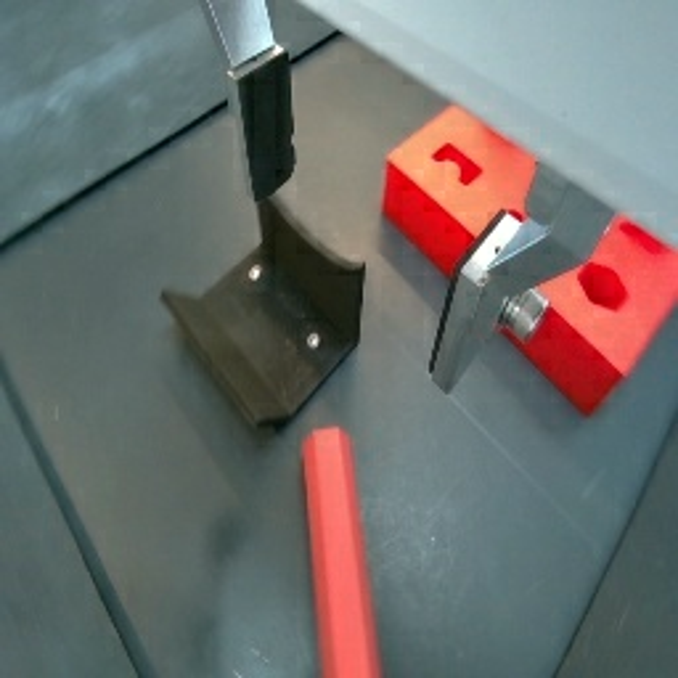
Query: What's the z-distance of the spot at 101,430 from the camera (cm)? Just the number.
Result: 31.3
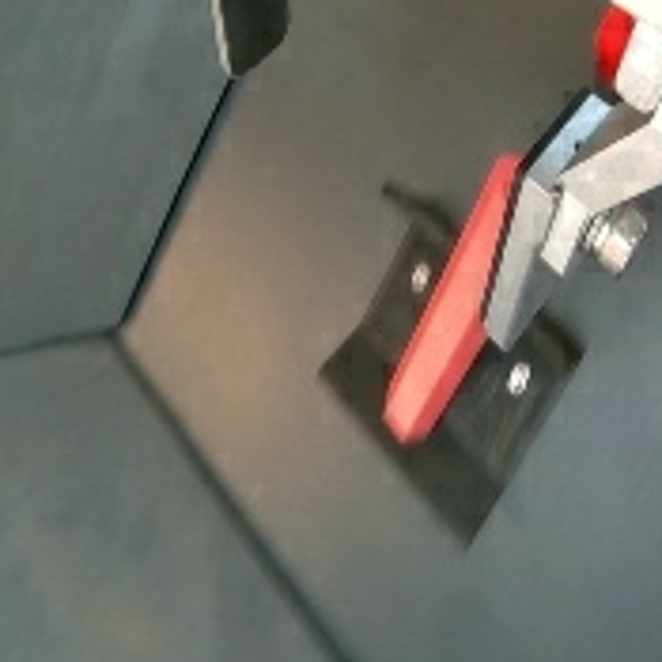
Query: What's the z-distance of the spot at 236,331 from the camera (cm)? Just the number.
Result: 45.1
